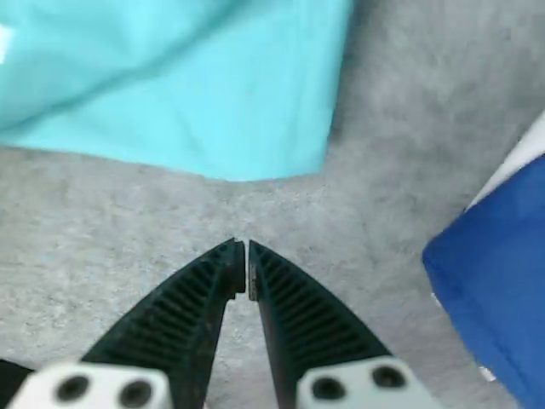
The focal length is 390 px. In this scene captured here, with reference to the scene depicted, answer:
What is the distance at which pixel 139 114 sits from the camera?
16.9 centimetres

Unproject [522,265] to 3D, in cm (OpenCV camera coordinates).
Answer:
(7.8, 2.0, 11.8)

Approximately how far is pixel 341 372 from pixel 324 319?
0.065ft

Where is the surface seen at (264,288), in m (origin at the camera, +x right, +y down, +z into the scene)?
(-0.001, 0.025, 0.111)

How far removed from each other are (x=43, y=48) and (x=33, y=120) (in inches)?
1.37

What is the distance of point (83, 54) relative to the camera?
6.17 inches

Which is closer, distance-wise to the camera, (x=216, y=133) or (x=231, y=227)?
(x=216, y=133)

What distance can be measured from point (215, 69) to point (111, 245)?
115 mm

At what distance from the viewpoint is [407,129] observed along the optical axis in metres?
0.16

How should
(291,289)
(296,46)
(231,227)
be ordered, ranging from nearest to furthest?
(291,289) < (296,46) < (231,227)

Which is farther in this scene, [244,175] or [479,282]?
[244,175]

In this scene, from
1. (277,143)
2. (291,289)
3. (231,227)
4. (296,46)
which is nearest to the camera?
(291,289)

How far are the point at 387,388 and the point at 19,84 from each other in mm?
179

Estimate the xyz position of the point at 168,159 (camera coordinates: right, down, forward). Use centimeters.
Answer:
(-4.6, -1.9, 17.9)

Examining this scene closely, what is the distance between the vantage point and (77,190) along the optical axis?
194 mm

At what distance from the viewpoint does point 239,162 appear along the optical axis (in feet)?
0.58

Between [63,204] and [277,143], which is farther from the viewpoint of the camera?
[63,204]

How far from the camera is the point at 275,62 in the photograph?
0.498ft

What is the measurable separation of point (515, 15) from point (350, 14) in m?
0.06

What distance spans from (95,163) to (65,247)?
0.203 feet

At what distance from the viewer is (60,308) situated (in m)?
0.24

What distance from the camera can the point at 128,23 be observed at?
0.486 feet

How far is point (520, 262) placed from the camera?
0.12 metres
